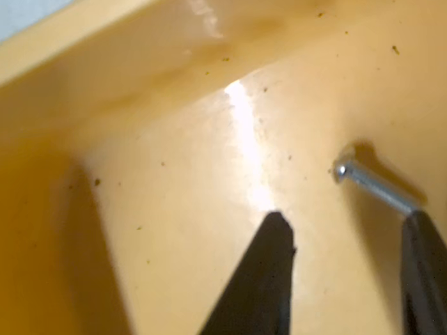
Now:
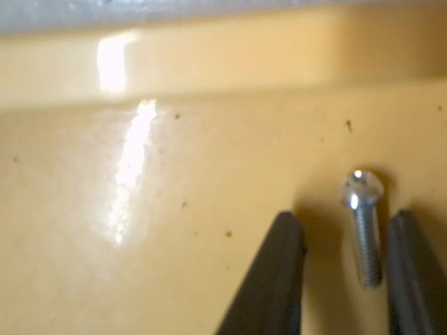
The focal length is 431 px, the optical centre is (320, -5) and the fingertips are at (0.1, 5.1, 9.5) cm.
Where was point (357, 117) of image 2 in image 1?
[399, 40]
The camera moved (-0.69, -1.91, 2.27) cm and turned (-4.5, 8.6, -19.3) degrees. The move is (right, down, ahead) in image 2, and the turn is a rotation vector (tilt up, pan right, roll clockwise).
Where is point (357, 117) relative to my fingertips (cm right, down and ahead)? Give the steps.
Same point in image 1: (399, 40)
Lens distortion: small
With the camera's turn undone = (399, 40) rotated by (4.5, -8.6, 19.3) degrees = (321, 19)
Parallax in y = 19 − 117 = -98 px
Pixels from centre = 19 − (-5) = 24 px
Depth = (focal length × move down − pixels from centre × move ahead) / parallax = (431 × (-1.91) − 24 × 2.27) / (-98) = (-823.21 − 54.48) / (-98) = -877.69 / (-98) = 9.0 cm
Right of the camera = (x − centre x) × depth / focal length = (357 − 320) × 9.0 / 431 = 0.8 cm
Down from the camera = (y − centre y) × depth / focal length = (117 − (-5)) × 9.0 / 431 = 2.5 cm
From the fingertips = (right, down, depth) − fingertips = (0.8, 2.5, 9.0) − (0.1, 5.1, 9.5) = (0.7, -2.6, -0.5) cm
Between the fingers? no
